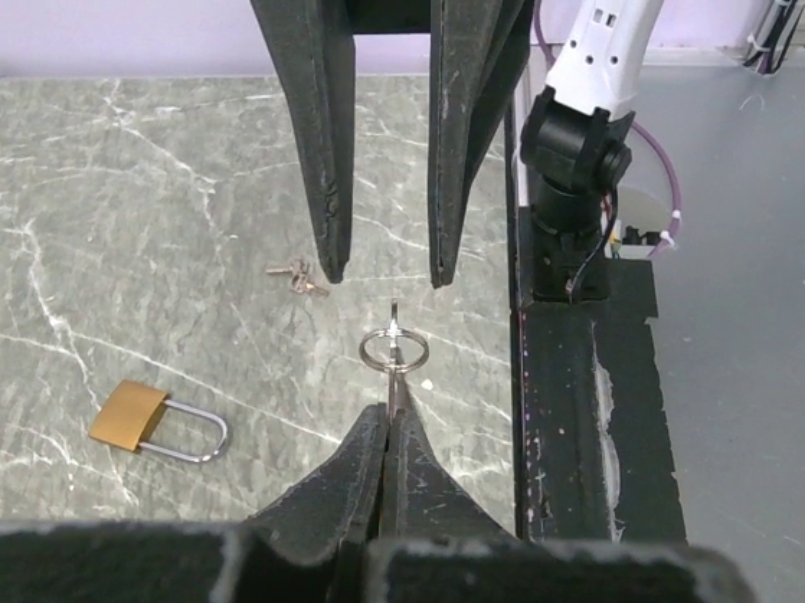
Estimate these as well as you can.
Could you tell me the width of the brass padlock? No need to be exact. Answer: A gripper closing on the brass padlock needs an opening of about 5 centimeters.
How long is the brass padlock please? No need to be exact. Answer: Taking its longest dimension, the brass padlock measures about 11 centimeters.
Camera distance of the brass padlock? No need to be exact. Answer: From where the picture was taken, the brass padlock is about 52 centimeters away.
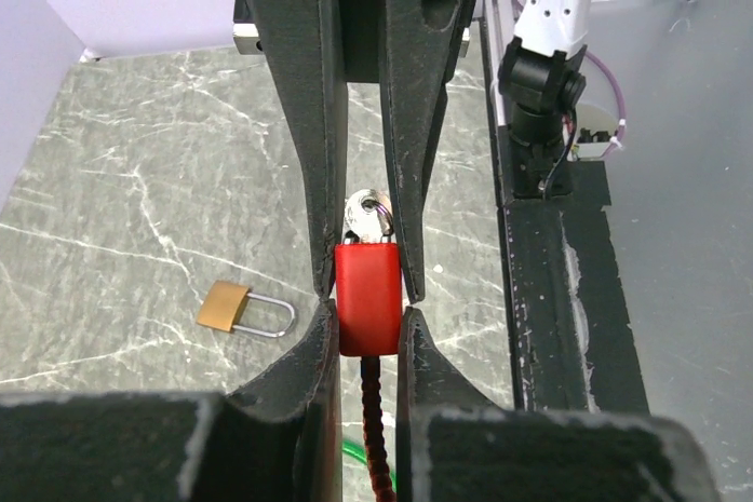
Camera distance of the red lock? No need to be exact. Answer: From where the picture was taken, the red lock is about 12 centimeters away.
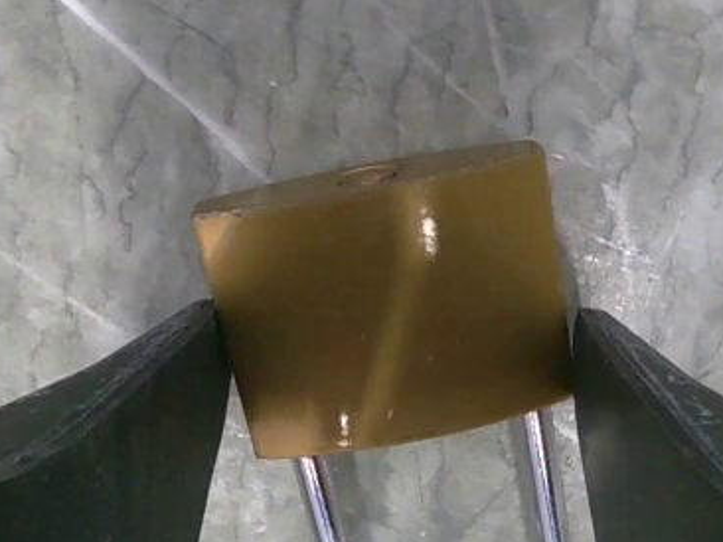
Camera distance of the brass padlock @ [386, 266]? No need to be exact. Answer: From where the picture was taken, the brass padlock @ [386, 266] is about 13 centimeters away.
